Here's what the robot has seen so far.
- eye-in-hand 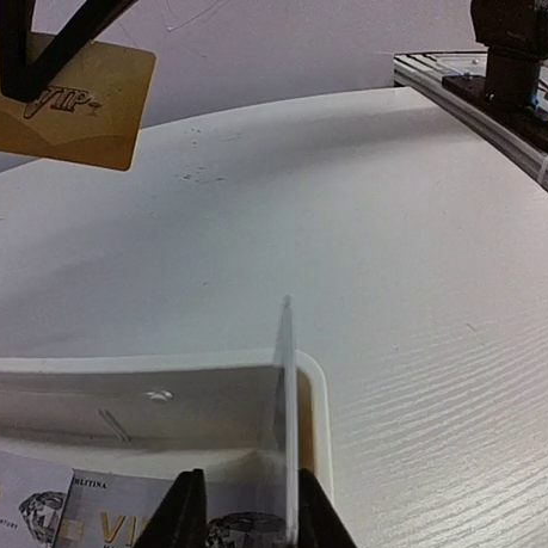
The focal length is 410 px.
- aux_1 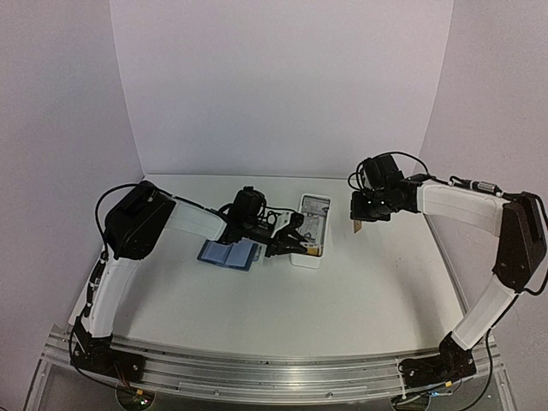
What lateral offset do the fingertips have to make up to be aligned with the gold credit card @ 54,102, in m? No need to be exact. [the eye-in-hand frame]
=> 0.08 m left.
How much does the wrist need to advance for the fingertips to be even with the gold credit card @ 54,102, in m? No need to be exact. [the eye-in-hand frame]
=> Close to 0.10 m.
